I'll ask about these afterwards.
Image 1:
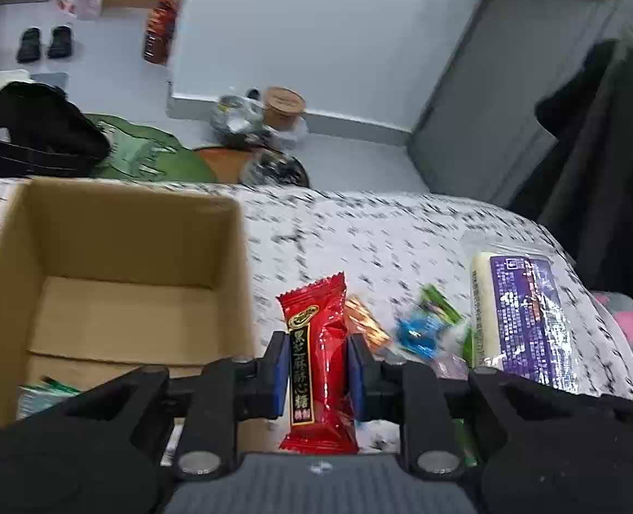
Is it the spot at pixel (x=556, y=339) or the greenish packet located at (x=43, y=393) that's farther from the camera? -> greenish packet located at (x=43, y=393)
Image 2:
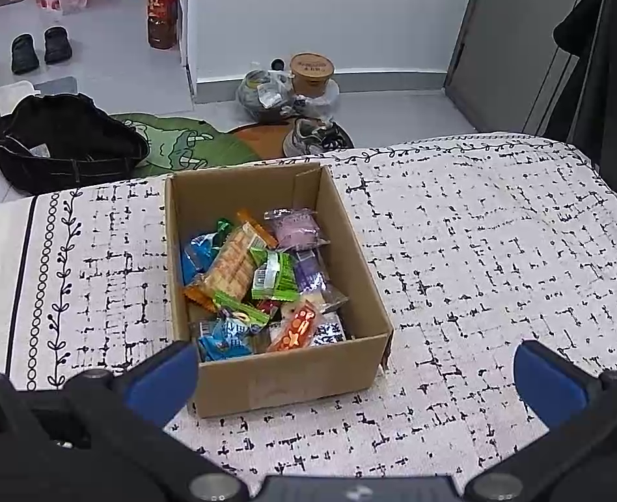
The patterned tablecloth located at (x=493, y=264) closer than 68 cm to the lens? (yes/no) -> yes
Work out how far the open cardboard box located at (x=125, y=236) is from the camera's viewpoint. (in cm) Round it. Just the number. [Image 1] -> 26
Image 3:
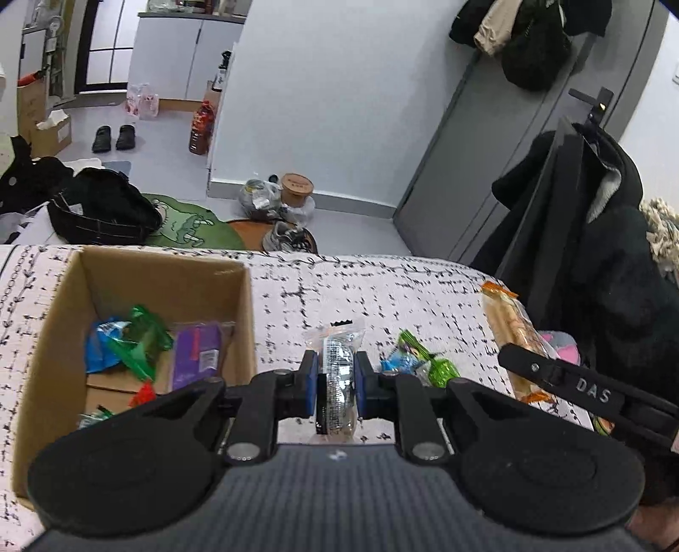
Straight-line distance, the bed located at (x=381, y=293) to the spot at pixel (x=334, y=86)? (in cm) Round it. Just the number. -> 103
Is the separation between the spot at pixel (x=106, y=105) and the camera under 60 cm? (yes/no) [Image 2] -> no
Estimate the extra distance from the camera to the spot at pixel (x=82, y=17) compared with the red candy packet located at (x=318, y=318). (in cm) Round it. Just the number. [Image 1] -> 144
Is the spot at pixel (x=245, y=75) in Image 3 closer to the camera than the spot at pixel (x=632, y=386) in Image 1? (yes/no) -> no
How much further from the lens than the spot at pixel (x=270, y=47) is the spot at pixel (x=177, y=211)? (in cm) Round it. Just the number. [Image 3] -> 20
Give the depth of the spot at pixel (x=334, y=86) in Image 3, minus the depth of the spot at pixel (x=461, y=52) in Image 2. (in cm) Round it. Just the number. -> -51
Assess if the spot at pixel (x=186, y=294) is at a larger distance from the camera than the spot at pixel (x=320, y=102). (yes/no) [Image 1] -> no
